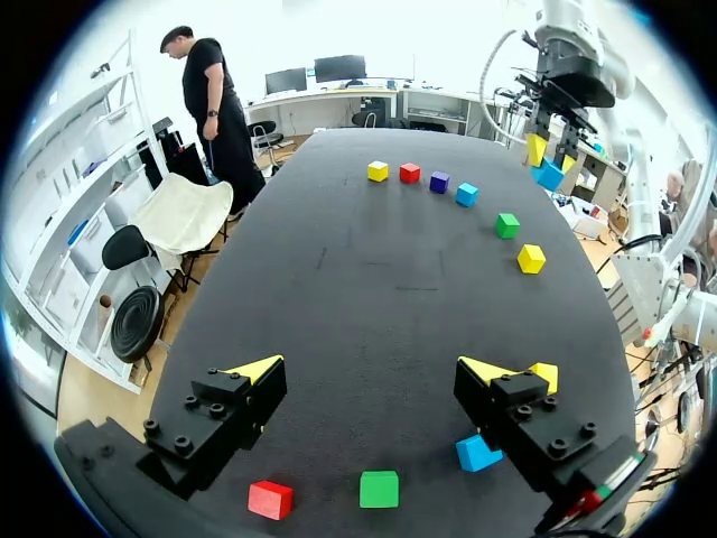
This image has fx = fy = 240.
> depth from camera for the spot at pixel (453, 344)
In inches, please. Answer in JSON.
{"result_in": 9.3}
> The spot at pixel (441, 237) from the spot at pixel (347, 108), distance? In inches, please. Answer in JSON.
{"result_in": 121.0}
> How far is the spot at pixel (541, 244) from me, looking through this camera? In inches, please. Answer in JSON.
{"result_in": 13.2}
> Which would the camera see as farther away: the spot at pixel (459, 280) or the spot at pixel (347, 108)? Answer in JSON.
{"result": "spot at pixel (347, 108)"}
